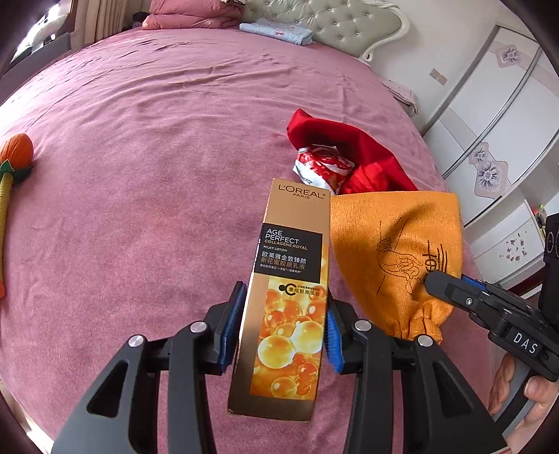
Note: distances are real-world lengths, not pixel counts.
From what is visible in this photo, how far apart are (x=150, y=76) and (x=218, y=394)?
52.9 centimetres

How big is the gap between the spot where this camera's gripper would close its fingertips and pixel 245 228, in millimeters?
75

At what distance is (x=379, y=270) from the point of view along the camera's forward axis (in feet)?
0.47

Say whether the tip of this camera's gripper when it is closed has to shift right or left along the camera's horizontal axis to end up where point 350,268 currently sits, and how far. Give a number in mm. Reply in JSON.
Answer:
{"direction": "right", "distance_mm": 52}

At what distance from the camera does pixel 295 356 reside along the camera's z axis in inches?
3.02

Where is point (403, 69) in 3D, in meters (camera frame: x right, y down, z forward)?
(1.105, -1.485, 1.267)

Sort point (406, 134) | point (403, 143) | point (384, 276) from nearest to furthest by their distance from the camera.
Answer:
point (384, 276)
point (403, 143)
point (406, 134)

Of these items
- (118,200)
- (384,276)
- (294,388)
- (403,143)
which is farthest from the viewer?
(403,143)

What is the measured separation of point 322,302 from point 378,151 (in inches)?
7.67

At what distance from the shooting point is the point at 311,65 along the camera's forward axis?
2.009 ft

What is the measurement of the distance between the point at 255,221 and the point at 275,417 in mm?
157

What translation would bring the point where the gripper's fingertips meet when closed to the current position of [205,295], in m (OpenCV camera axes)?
(-0.055, 0.011, 0.017)

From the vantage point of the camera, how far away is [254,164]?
0.23m

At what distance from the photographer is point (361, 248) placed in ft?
0.49

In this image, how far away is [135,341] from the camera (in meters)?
0.06

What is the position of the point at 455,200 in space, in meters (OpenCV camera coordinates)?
(0.156, -0.030, 0.143)

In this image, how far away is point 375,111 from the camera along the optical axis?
0.50 m

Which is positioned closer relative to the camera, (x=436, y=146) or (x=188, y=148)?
(x=188, y=148)

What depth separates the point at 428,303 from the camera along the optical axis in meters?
0.12

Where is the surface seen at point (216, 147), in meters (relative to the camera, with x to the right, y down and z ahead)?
(-0.074, -0.100, 0.227)

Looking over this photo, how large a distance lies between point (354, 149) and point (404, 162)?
9.51 inches

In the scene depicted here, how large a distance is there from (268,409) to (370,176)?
0.22 metres

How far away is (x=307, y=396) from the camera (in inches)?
2.69

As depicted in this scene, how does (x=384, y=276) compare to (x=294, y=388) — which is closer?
(x=294, y=388)

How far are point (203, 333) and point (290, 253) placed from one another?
5.3 centimetres

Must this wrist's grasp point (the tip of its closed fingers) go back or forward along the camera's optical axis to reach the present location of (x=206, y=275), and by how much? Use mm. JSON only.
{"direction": "forward", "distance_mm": 25}
